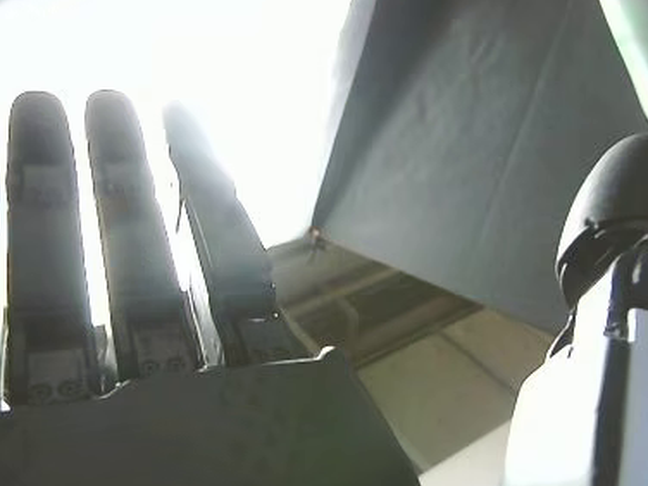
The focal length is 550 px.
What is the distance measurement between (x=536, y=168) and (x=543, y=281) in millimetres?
190

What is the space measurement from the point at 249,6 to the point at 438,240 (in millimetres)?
543

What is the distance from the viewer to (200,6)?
0.587m

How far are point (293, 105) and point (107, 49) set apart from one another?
0.326 meters

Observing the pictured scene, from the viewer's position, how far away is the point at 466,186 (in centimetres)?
93.4

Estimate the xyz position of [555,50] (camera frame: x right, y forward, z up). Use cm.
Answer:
(30.3, 77.4, 25.1)

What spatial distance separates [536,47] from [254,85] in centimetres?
38.2

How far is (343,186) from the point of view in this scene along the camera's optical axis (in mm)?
1082

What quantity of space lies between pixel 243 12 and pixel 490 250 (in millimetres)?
560

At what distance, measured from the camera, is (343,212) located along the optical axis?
3.638 ft

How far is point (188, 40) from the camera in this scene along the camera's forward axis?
0.609 m

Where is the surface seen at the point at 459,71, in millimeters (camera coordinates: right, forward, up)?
(198, 862, 252)

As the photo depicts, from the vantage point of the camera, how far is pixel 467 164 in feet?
3.008

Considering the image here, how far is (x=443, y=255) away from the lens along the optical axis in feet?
3.334

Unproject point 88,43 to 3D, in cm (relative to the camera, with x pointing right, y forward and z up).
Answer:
(-22.8, 52.9, 19.4)

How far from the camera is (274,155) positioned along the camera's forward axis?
88.4cm

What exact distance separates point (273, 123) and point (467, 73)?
29.6 cm

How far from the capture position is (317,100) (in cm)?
85.7
